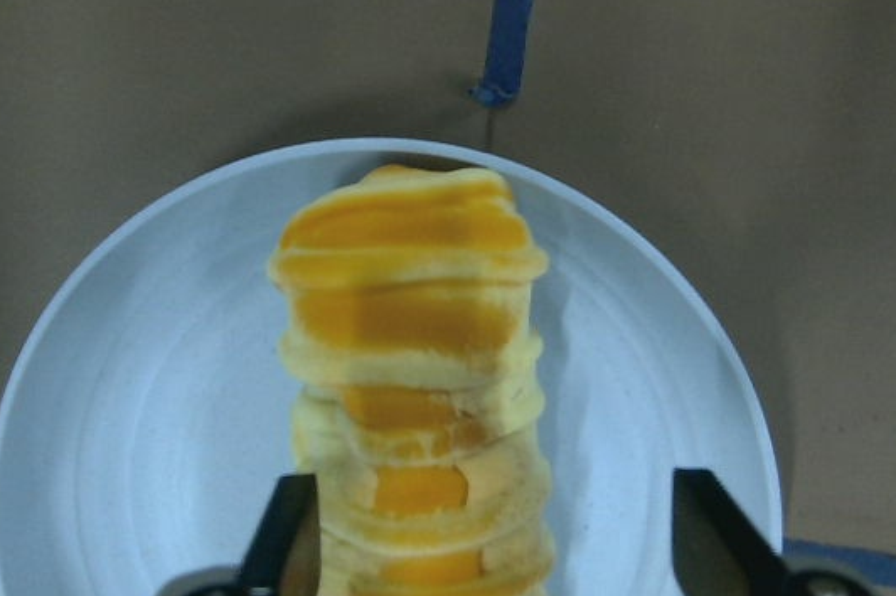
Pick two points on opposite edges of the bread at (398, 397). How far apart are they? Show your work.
True size ≈ 5.9 cm
Endpoints: (297, 400), (543, 393)
Apparent size = √((543 − 297)² + (400 − 393)²) = 246 px
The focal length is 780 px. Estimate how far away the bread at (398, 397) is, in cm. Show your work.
Distance from the camera = focal length × true size / apparent size = 780 × 5.9 / 246 = 18.7 cm
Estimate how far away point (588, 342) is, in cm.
21.2
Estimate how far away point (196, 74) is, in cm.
21.8
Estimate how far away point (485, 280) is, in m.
0.178
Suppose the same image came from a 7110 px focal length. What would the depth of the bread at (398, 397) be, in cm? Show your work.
Distance from the camera = focal length × true size / apparent size = 7110 × 5.9 / 246 = 170.5 cm
